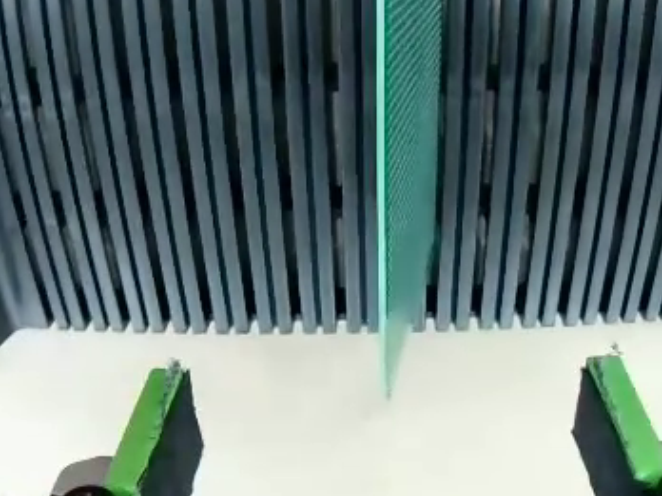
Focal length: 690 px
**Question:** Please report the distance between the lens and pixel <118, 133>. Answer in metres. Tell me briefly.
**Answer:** Estimated at 0.209 m.

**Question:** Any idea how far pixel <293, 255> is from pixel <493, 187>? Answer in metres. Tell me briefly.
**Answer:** Roughly 0.071 m.

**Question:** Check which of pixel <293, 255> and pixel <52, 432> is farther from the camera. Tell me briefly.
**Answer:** pixel <52, 432>

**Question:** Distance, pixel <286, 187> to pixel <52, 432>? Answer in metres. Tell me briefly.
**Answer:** My estimate is 0.187 m.

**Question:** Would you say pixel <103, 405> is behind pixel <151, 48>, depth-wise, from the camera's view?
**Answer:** yes

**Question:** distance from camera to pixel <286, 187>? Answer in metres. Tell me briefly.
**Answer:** 0.222 m.

